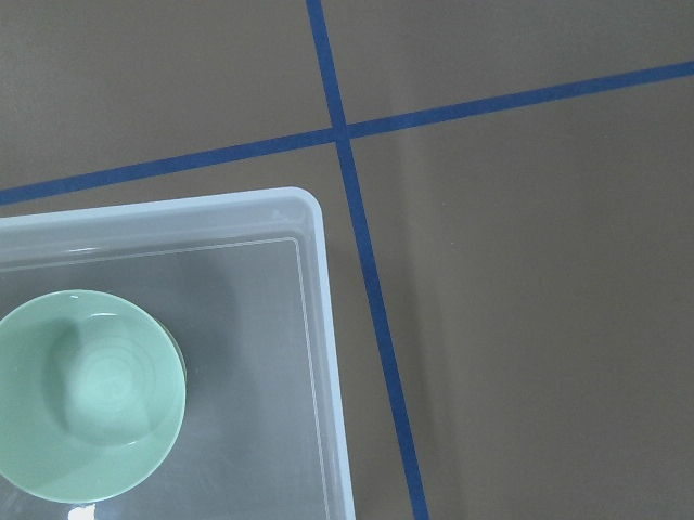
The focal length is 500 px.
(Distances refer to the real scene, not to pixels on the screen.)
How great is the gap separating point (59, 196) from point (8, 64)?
0.10 m

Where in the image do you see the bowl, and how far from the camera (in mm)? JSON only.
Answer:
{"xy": [88, 397], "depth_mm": 322}

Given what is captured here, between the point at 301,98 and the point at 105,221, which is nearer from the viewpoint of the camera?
the point at 105,221

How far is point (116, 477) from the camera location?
296 millimetres

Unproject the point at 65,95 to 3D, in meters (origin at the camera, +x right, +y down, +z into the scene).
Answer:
(-0.186, -0.110, 0.332)

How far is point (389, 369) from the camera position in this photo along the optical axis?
336 mm

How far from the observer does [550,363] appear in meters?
0.34

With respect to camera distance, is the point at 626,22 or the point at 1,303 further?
the point at 626,22

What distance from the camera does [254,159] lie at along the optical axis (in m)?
0.34

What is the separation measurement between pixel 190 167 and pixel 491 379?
9.70 inches

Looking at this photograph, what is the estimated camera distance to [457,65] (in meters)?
0.35

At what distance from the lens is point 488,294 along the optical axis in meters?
0.34

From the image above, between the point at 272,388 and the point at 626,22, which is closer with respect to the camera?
the point at 272,388

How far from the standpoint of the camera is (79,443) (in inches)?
12.46

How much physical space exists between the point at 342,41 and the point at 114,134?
0.538ft

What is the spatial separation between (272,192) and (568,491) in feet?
0.93

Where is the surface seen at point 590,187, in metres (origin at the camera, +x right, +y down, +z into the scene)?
(0.168, -0.052, 0.348)

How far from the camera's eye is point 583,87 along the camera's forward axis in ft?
1.15
